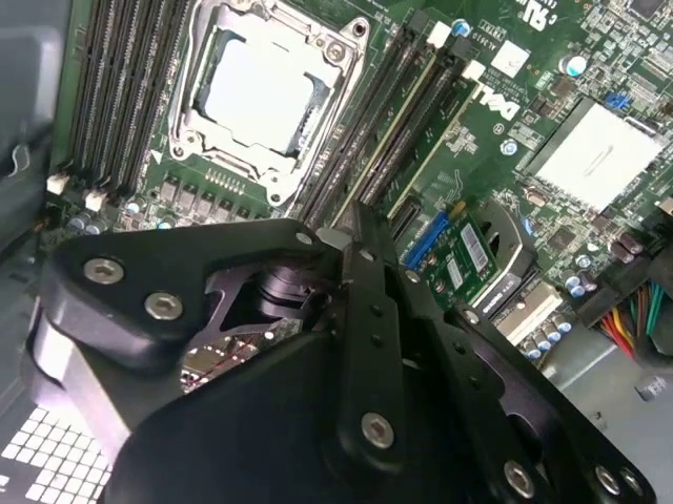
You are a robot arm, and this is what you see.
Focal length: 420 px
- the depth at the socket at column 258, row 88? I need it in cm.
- Approximately 19 centimeters.
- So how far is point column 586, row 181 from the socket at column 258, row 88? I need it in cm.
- Approximately 17 centimeters.
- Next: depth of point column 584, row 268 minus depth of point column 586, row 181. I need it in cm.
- Approximately 4 centimeters.
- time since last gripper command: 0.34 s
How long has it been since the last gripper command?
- It has been 0.34 s since the last gripper command.
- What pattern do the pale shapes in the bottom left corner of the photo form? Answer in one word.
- Grid
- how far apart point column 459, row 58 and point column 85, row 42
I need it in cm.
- Approximately 17 centimeters.
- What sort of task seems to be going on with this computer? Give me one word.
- Assembly
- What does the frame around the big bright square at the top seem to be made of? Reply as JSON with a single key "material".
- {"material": "metal"}
